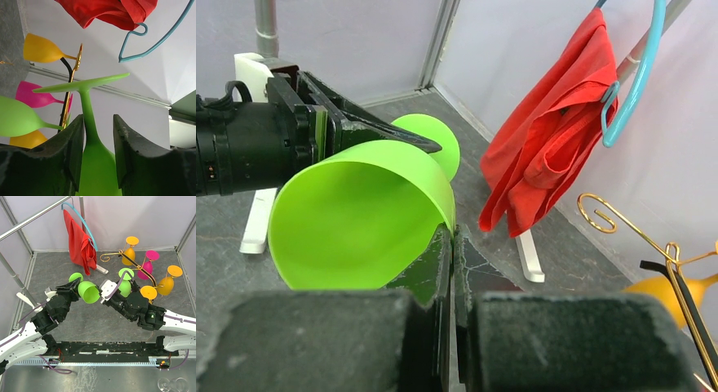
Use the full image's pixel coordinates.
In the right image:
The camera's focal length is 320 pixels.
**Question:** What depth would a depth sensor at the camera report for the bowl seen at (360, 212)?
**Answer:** 18.4 cm

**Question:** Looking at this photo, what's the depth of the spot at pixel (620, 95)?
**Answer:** 58.9 cm

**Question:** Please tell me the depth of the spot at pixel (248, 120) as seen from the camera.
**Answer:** 18.5 cm

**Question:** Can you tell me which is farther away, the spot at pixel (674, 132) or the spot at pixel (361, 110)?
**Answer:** The spot at pixel (674, 132)

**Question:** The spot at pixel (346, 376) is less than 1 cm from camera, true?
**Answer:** No

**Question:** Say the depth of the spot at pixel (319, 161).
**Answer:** 19.3 cm

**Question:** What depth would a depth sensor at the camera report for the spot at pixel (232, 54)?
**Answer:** 55.8 cm

